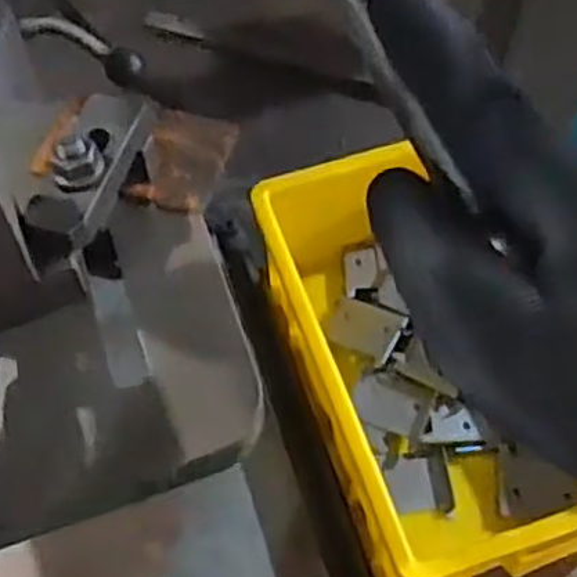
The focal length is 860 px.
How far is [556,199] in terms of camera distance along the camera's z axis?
7.51 inches

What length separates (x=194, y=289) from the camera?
0.466 m

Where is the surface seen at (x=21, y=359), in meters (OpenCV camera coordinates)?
(-0.134, 0.035, 0.445)

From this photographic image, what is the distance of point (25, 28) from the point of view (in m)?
0.652

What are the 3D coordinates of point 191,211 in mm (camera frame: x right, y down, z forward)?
(-55, -45, 496)

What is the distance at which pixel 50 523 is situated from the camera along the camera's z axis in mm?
399

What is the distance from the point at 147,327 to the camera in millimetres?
459

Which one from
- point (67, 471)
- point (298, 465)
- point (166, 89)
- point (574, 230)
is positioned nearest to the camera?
point (574, 230)

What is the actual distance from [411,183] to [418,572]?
1.277 ft

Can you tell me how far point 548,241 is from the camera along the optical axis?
0.191 meters

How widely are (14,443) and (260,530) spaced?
9.56 inches

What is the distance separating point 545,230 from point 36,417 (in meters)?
0.307

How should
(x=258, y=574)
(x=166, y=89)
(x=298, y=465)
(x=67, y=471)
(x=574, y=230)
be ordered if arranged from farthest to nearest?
(x=166, y=89) > (x=298, y=465) > (x=258, y=574) > (x=67, y=471) > (x=574, y=230)

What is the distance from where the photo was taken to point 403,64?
8.44 inches

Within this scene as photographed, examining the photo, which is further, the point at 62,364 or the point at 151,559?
the point at 151,559

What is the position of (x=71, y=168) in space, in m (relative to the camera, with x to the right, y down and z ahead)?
(-0.108, -0.060, 0.431)

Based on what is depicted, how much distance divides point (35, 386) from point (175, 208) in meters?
0.127

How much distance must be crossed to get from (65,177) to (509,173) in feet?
0.966

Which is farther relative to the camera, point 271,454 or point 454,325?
point 271,454

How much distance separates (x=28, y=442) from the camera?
0.421m

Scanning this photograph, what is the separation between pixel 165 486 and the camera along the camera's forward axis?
1.358 feet

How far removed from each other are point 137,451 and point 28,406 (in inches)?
2.33

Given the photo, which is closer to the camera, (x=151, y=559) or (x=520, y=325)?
(x=520, y=325)
